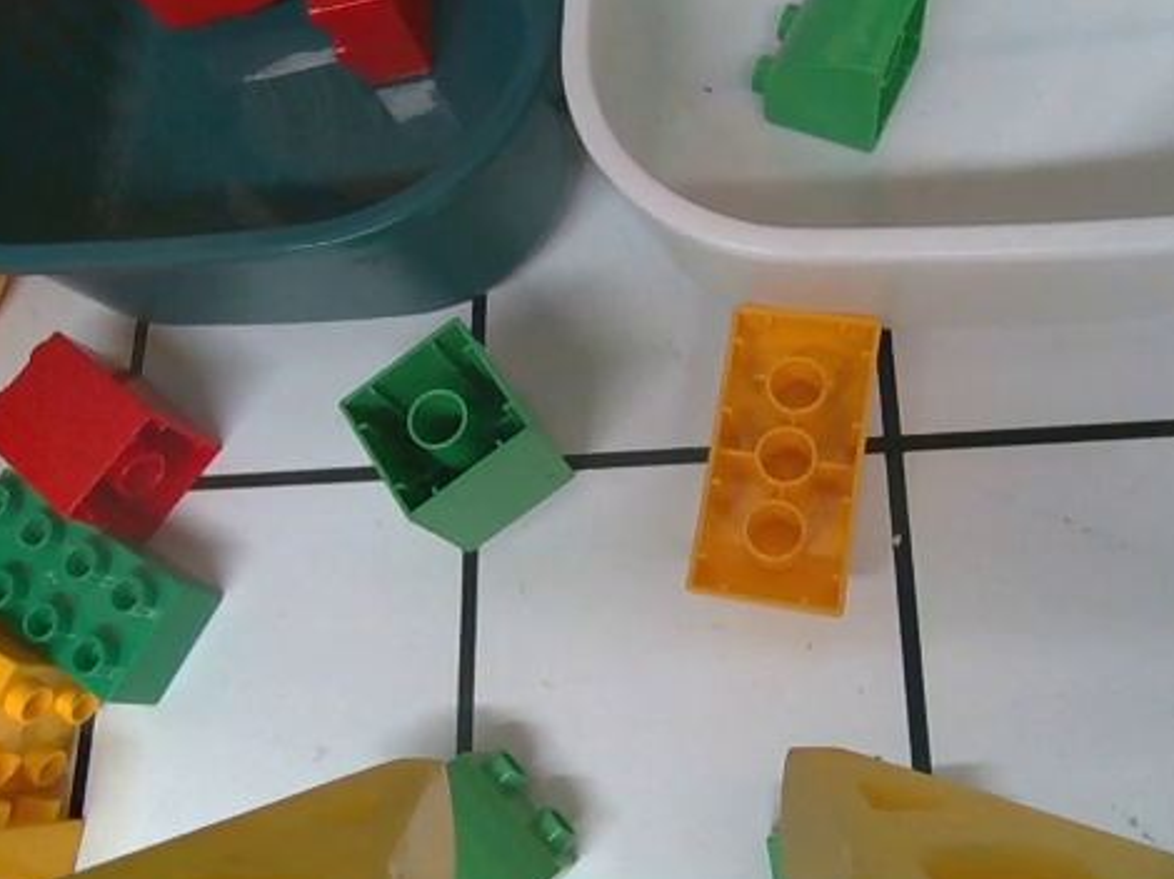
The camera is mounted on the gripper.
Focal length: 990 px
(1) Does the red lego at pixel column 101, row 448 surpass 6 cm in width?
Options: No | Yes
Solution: No
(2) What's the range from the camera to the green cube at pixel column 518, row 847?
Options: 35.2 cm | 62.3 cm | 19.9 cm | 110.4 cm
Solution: 19.9 cm
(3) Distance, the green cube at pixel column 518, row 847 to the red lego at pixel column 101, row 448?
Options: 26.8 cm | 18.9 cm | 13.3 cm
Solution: 13.3 cm
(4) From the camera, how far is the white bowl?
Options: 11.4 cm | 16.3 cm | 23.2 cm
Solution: 23.2 cm
